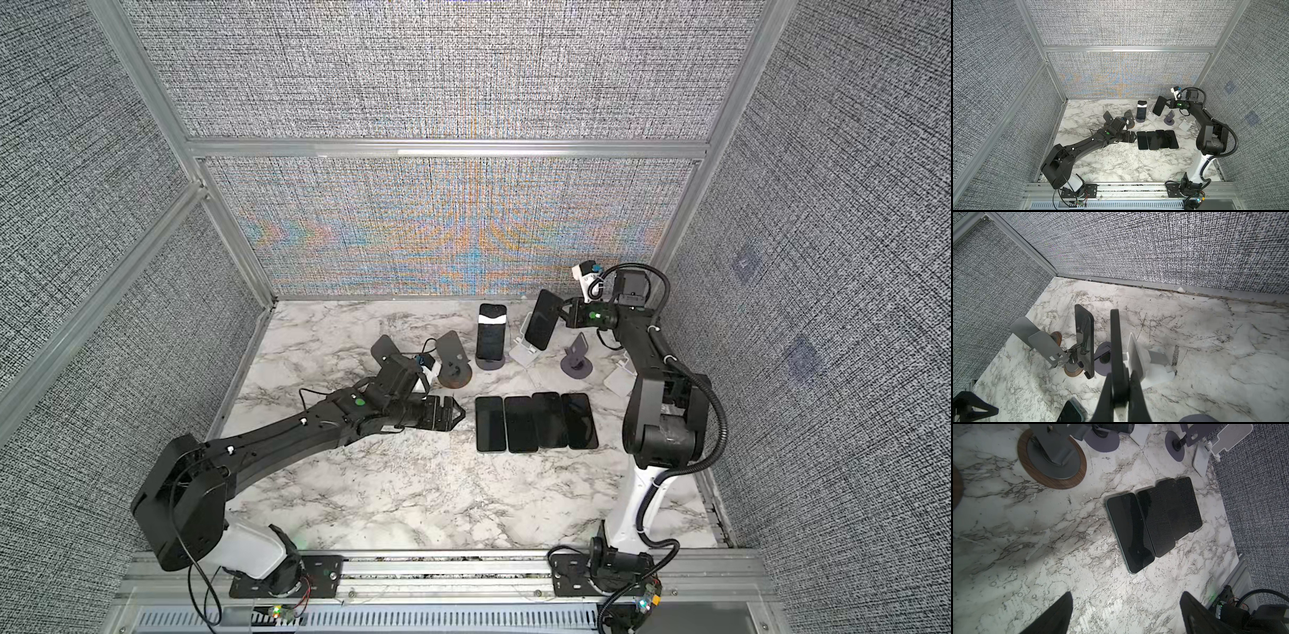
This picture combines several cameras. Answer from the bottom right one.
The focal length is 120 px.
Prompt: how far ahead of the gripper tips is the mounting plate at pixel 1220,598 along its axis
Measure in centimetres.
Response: About 17.5 centimetres.

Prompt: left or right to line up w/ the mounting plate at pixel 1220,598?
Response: That's right.

